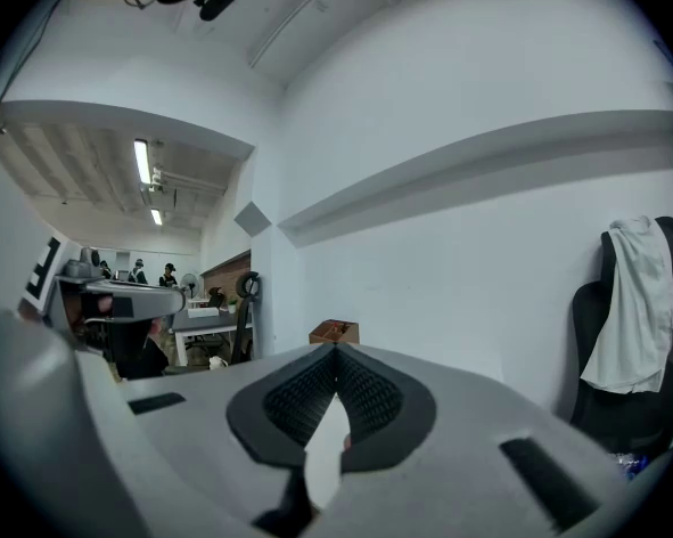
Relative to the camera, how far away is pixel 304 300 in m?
1.121

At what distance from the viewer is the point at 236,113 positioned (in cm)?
92.9

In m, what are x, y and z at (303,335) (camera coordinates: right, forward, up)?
(-0.223, 1.123, -0.455)

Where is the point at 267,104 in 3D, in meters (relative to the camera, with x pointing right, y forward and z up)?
(-0.639, 1.119, 1.501)

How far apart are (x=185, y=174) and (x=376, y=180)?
144.67 inches

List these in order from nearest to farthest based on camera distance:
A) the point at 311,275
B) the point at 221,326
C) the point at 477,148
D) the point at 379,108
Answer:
the point at 477,148 → the point at 379,108 → the point at 311,275 → the point at 221,326

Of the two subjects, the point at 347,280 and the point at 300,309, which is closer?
the point at 347,280

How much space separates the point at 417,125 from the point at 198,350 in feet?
12.075

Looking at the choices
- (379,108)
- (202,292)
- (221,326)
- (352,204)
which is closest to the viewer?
(379,108)

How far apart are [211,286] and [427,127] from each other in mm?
4844

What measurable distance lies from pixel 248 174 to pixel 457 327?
4.981ft

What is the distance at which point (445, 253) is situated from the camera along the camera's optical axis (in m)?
0.572

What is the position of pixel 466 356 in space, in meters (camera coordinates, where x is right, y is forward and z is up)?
(0.472, 0.508, -0.324)

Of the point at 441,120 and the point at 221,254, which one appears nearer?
the point at 441,120

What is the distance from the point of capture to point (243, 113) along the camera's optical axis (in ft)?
3.184

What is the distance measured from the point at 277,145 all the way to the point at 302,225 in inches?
28.87

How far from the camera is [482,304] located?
483mm

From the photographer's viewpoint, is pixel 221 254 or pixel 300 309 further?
pixel 221 254

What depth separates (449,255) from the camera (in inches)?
22.19

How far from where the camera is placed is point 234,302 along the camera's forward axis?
6.195ft

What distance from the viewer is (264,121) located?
3.631 ft

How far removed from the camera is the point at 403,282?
0.684 meters

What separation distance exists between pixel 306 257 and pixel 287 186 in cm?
48.2
